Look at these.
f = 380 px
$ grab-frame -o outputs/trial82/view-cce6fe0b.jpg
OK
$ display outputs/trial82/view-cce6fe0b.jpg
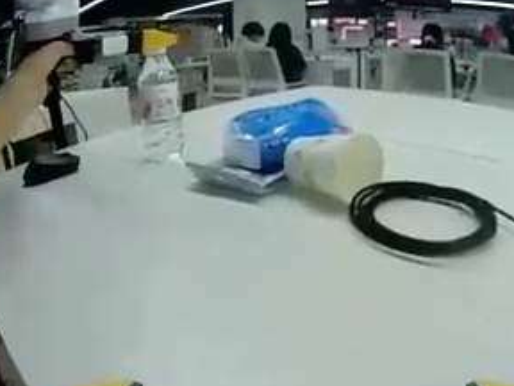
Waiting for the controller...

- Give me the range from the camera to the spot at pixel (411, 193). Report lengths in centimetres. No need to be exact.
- 36 centimetres
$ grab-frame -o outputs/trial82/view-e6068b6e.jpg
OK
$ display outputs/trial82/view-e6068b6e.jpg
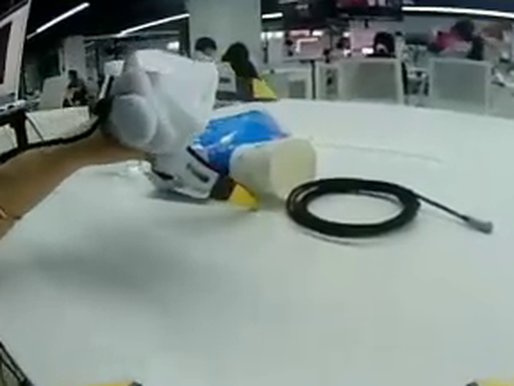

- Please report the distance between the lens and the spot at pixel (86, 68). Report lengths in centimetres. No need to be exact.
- 504 centimetres
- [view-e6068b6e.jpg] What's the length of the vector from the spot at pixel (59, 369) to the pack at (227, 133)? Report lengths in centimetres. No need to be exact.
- 36 centimetres
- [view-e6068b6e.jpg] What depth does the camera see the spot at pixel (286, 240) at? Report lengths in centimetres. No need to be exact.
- 33 centimetres
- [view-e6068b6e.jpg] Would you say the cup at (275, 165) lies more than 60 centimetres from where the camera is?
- nope
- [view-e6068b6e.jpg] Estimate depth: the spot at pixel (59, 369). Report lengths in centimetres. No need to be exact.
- 19 centimetres
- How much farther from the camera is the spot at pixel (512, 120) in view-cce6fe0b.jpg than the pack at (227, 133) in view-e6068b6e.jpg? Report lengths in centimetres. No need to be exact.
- 27 centimetres
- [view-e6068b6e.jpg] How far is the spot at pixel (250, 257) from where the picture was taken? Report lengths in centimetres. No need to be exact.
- 31 centimetres
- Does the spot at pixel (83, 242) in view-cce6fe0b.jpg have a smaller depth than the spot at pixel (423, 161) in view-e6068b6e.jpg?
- yep
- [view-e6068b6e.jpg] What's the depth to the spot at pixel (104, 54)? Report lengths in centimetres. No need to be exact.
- 504 centimetres
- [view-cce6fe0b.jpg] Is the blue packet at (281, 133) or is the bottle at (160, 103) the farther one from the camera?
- the bottle
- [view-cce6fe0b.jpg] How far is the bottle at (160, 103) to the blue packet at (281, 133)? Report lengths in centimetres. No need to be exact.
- 20 centimetres
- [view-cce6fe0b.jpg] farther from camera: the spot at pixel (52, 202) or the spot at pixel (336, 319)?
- the spot at pixel (52, 202)
